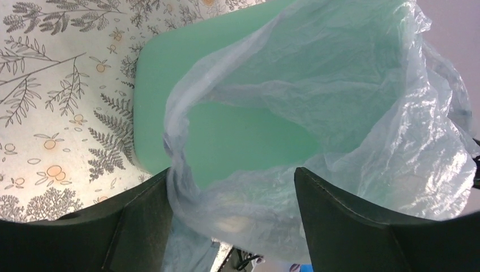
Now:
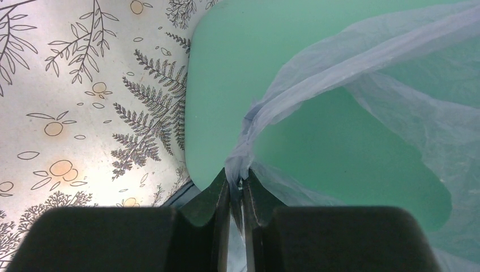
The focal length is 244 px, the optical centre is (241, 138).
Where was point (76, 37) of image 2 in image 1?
[63, 88]
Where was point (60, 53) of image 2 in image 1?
[54, 98]
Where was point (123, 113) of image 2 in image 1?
[95, 134]
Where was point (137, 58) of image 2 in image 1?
[103, 98]
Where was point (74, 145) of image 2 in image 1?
[62, 156]
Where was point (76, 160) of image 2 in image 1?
[64, 165]
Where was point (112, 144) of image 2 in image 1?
[88, 155]
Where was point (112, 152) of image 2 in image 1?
[89, 161]
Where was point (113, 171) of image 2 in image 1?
[90, 175]
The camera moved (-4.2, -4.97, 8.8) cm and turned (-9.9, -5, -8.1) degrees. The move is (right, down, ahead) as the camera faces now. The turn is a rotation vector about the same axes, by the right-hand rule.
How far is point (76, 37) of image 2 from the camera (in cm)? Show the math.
Same point in image 1: (63, 88)
Lens distortion: small
With the camera's turn undone = (63, 88) rotated by (9.9, 5, 8.1) degrees = (96, 23)
Shift in x = 96 − 76 = 20 px
Pixels from centre = 96 − 241 = -145 px
Depth = (focal length × move right − pixels from centre × move ahead) / shift = (244 × (-4.2) − (-145) × 8.8) / 20 = (-1024.8 − (-1276)) / 20 = 251.2 / 20 = 12.6 cm
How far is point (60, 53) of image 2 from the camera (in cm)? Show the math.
Same point in image 1: (54, 98)
Lens distortion: small
With the camera's turn undone = (54, 98) rotated by (9.9, 5, 8.1) degrees = (87, 32)
Shift in x = 87 − 60 = 27 px
Pixels from centre = 87 − 241 = -154 px
Depth = (focal length × move right − pixels from centre × move ahead) / shift = (244 × (-4.2) − (-154) × 8.8) / 27 = (-1024.8 − (-1355.2)) / 27 = 330.4 / 27 = 12.2 cm
